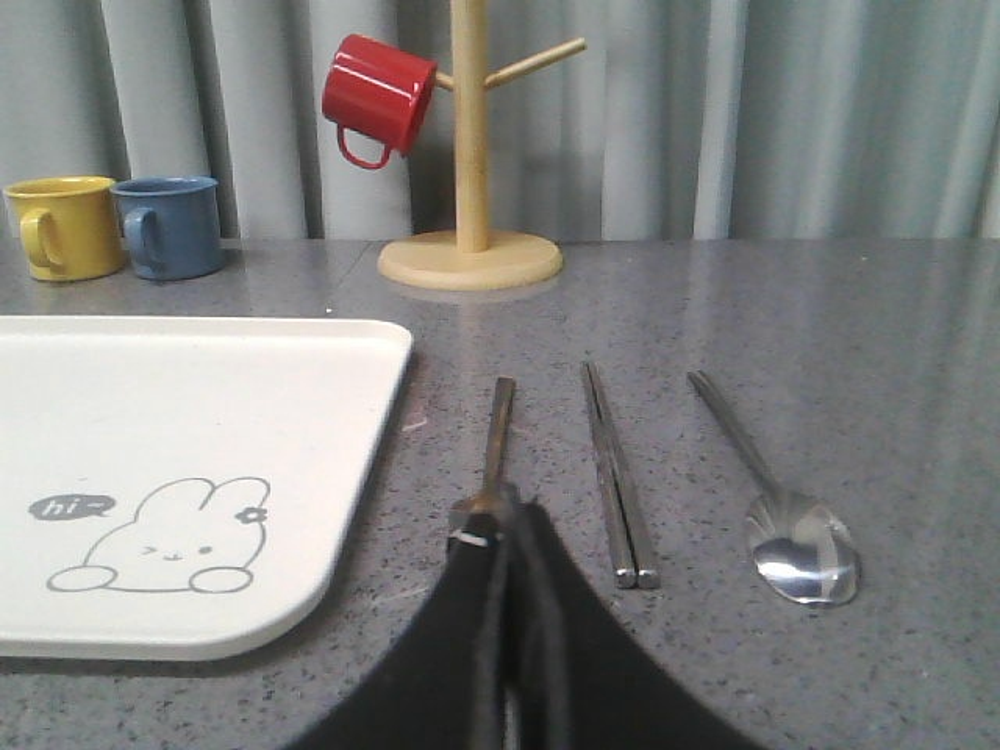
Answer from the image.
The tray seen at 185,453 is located 26 centimeters from the end effector's fingertips.
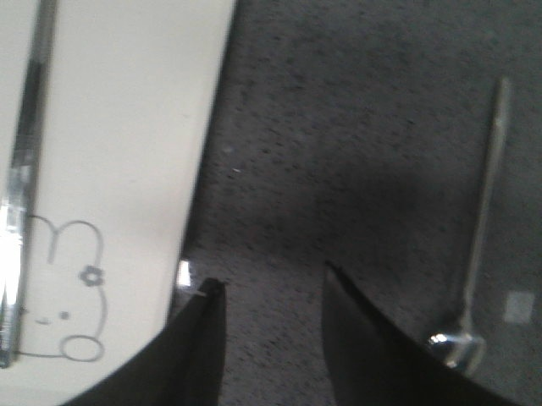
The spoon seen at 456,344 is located 17 centimeters from the end effector's fingertips.
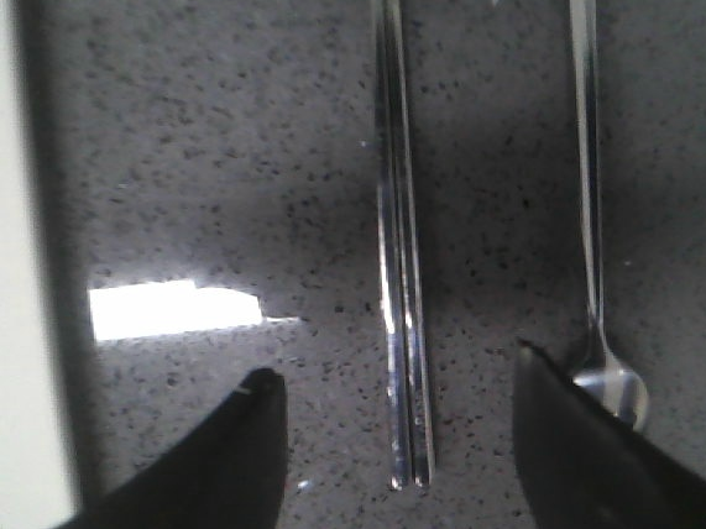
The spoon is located 10 centimeters from the end effector's fingertips.
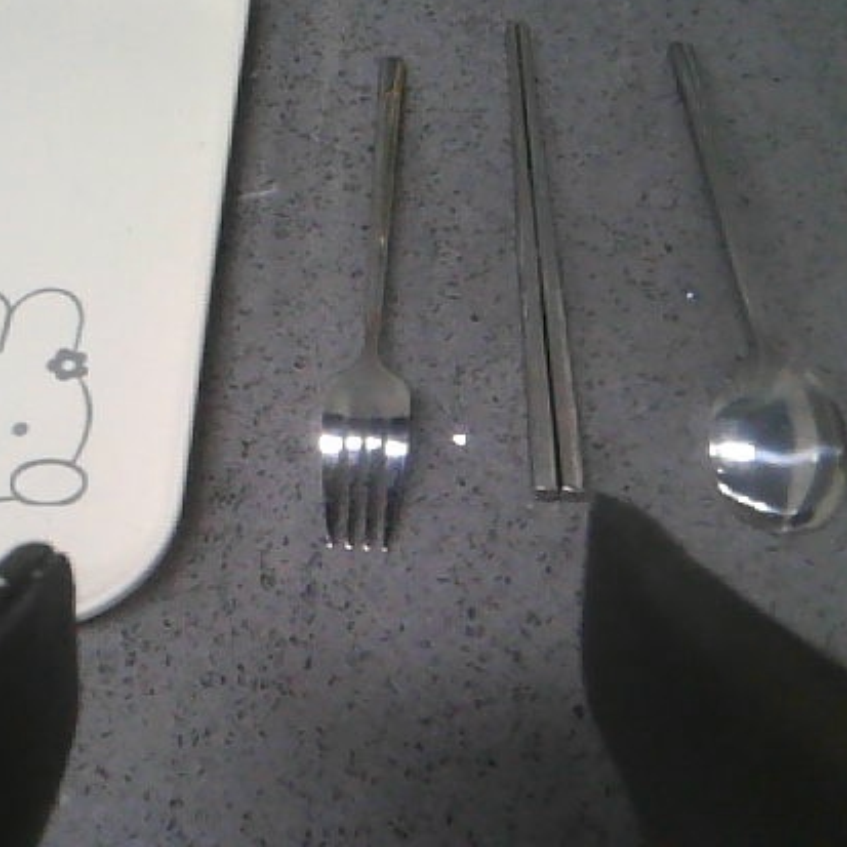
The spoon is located 20 centimeters from the end effector's fingertips.
